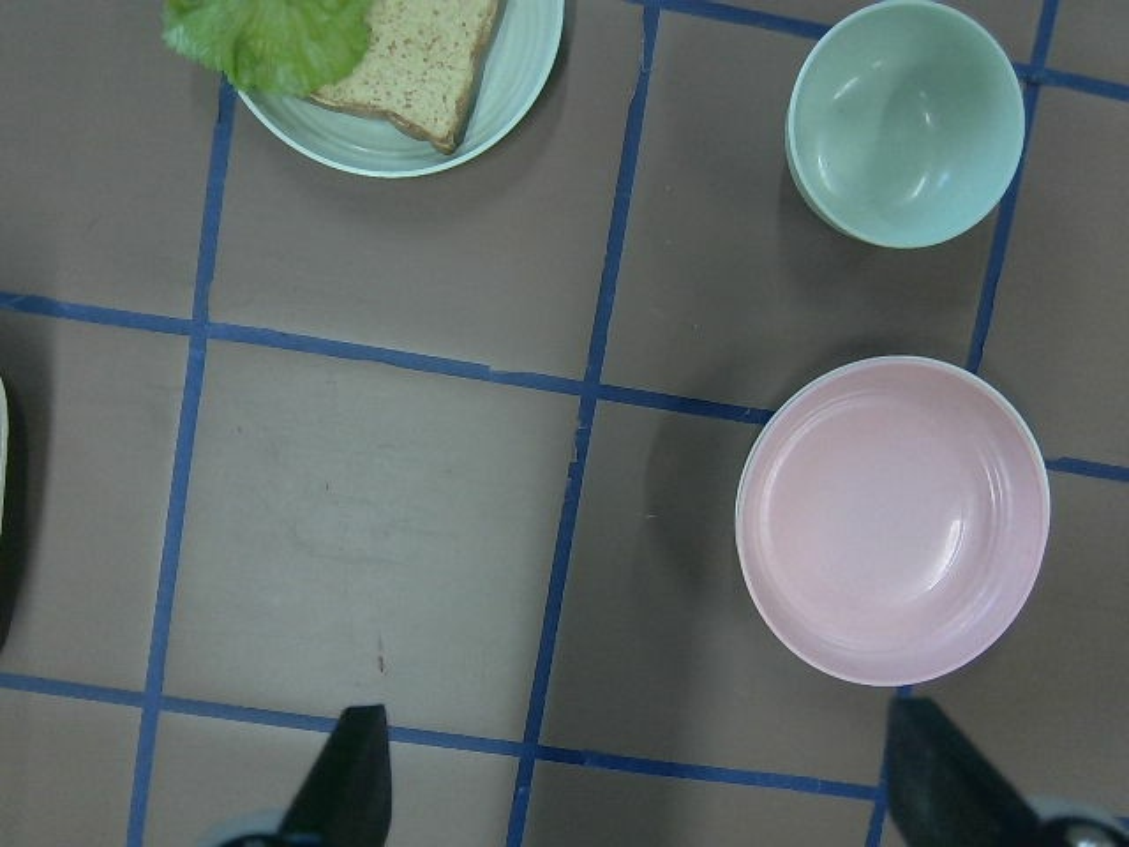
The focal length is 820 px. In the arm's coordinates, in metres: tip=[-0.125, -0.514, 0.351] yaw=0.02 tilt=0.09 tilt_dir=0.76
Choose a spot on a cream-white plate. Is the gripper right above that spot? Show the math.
Cream-white plate: pixel (358, 145)
Where the gripper would land: (556, 487)
Offset right in the picture ~ -0.113 m
Offset up in the picture ~ 0.211 m
Picture right, in the arm's axes = (cos(yaw), sin(yaw)) = (cos(0.02), sin(0.02)) = (1.000, 0.020)
Picture up, in the arm's axes = (-sin(yaw), cos(yaw)) = (-0.020, 1.000)
Move = offset right * picture right + offset up * picture up = -0.113 * (1.000, 0.020) + 0.211 * (-0.020, 1.000) = (-0.117, 0.209) m
Goal = tip + move = (-0.125, -0.514) + (-0.117, 0.209) = (-0.242, -0.305) m
Length of the move = sqrt((-0.117)**2 + 0.209**2) = 0.240 m
Lined up (within 0.02 m)? 0.240 >= 0.02, so no
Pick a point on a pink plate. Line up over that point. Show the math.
Pink plate: pixel (895, 494)
Where the gripper would land: (556, 487)
Offset right in the picture ~ 0.219 m
Offset up in the picture ~ -0.010 m
Picture right, in the arm's axes = (cos(yaw), sin(yaw)) = (cos(0.02), sin(0.02)) = (1.000, 0.020)
Picture up, in the arm's axes = (-sin(yaw), cos(yaw)) = (-0.020, 1.000)
Move = offset right * picture right + offset up * picture up = 0.219 * (1.000, 0.020) + (-0.010) * (-0.020, 1.000) = (0.219, -0.006) m
Goal = tip + move = (-0.125, -0.514) + (0.219, -0.006) = (0.094, -0.520) m
Length of the move = sqrt(0.219**2 + (-0.006)**2) = 0.219 m
Lined up already (within 0.02 m)? 0.219 >= 0.02, so no
